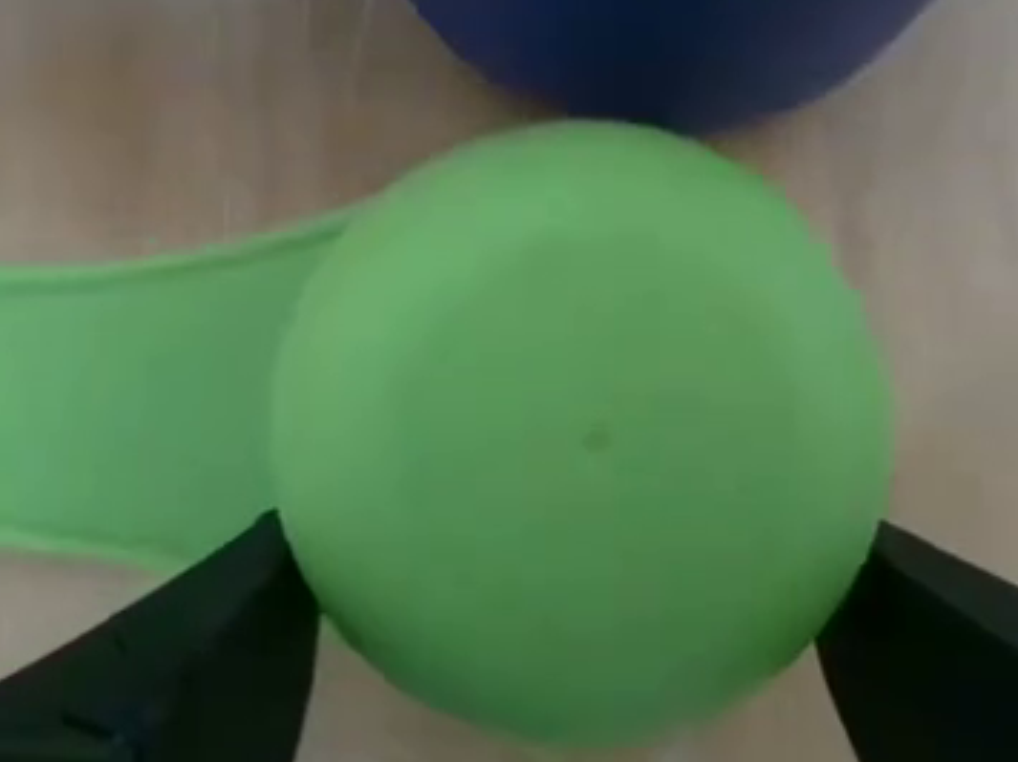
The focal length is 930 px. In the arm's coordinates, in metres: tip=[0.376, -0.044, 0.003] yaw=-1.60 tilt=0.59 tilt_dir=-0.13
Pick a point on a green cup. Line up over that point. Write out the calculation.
Green cup: at (580, 422)
Spot straight below the gripper: (570, 563)
Error right in the picture ≈ -0.003 m
Error up in the picture ≈ 0.010 m
Picture right, in the arm's axes = (cos(yaw), sin(yaw)) = (cos(-1.60), sin(-1.60)) = (-0.029, -1.000)
Picture up, in the arm's axes = (-sin(yaw), cos(yaw)) = (1.000, -0.029)
Move = error right × picture right + error up × picture up = -0.003 × (-0.029, -1.000) + 0.010 × (1.000, -0.029) = (0.010, 0.003) m
Target = tip + move = (0.376, -0.044) + (0.010, 0.003) = (0.386, -0.041) m
Length of the move = √(0.010² + 0.003²) = 0.010 m
Lined up already (within 0.02 m)? 0.010 < 0.02, so yes
